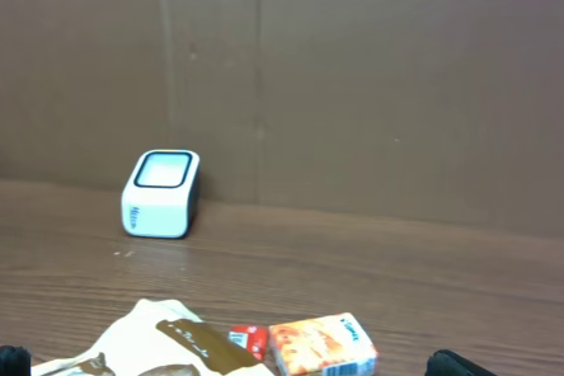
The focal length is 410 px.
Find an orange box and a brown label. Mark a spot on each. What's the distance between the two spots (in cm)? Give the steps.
Orange box: at (324, 351), depth ≈ 32.1 cm
Brown label: at (222, 355), depth ≈ 32.1 cm
Gap across the image ≈ 7.9 cm
Depth gap = 32.1 − 32.1 = 0.0 cm
Distance = √(gap across the image² + depth gap²) = √(7.9² + 0.0²) = 7.9 cm
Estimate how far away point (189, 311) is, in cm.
39.0
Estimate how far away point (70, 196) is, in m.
0.705
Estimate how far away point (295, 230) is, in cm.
56.8
